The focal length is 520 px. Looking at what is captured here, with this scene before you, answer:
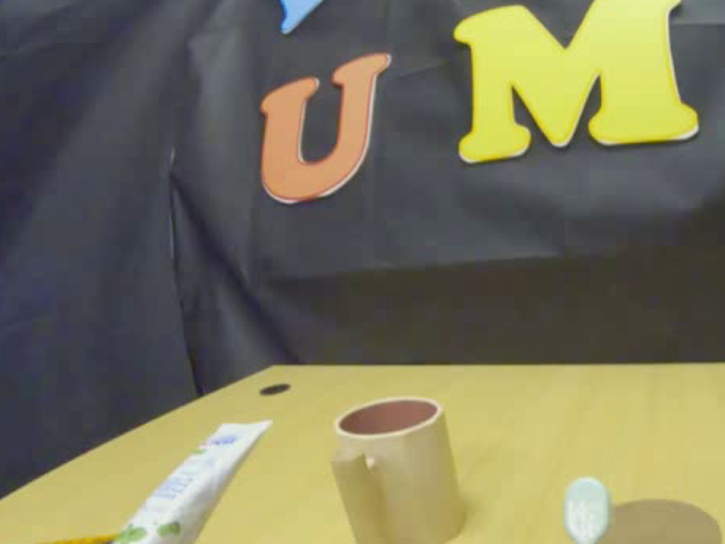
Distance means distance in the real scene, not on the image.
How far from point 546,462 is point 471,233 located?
0.435 m

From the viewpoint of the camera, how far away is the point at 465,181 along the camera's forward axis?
746 mm

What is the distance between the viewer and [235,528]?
1.193ft

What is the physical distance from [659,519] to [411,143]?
704 millimetres

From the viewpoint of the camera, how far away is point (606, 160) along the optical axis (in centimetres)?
62.6

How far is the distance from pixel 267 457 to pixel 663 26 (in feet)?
2.654

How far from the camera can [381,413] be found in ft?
1.132

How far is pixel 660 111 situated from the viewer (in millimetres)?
579

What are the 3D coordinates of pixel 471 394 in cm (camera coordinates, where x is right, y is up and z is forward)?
(13.5, -17.4, 61.6)

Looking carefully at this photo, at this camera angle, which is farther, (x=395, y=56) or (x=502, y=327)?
(x=395, y=56)

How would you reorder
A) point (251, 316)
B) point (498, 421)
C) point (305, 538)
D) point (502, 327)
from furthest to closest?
point (251, 316) > point (502, 327) > point (498, 421) > point (305, 538)

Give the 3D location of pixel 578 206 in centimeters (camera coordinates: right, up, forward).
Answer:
(28.3, 10.7, 64.6)

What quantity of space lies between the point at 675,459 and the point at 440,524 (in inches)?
8.23

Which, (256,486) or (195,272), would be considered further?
(195,272)

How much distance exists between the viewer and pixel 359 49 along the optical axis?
910 millimetres

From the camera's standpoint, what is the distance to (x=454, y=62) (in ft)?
2.546

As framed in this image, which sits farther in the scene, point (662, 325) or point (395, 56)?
point (395, 56)

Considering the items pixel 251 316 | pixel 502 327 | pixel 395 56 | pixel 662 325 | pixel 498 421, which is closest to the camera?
pixel 498 421

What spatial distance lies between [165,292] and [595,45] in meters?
1.018

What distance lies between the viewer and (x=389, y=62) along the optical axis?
2.815 feet

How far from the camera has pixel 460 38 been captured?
0.773m

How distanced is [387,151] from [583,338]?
46.5 centimetres

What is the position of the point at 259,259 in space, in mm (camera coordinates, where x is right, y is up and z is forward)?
(-209, 35, 1006)
